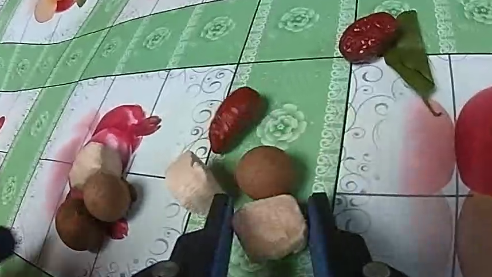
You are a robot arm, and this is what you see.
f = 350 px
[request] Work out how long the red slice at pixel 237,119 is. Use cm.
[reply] roughly 3.3 centimeters
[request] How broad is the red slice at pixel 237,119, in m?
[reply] roughly 0.018 meters
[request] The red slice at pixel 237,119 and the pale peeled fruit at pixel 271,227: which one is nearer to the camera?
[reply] the pale peeled fruit
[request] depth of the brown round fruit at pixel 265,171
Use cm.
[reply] roughly 12.8 centimeters
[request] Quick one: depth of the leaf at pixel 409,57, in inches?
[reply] roughly 5.7 inches
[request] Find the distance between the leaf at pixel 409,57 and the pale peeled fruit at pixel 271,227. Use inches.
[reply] roughly 3.7 inches
